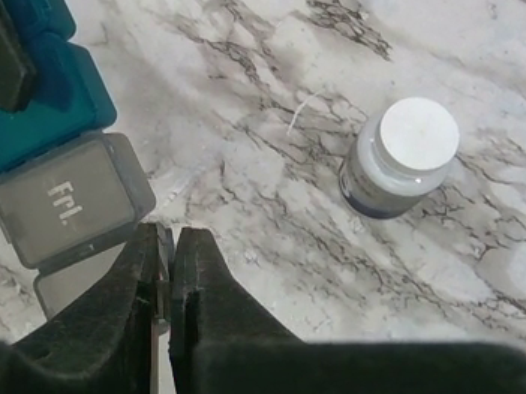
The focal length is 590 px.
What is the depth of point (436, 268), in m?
0.352
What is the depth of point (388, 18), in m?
0.405
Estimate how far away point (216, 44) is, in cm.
40.4
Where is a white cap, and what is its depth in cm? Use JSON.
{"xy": [418, 135], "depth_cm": 28.7}
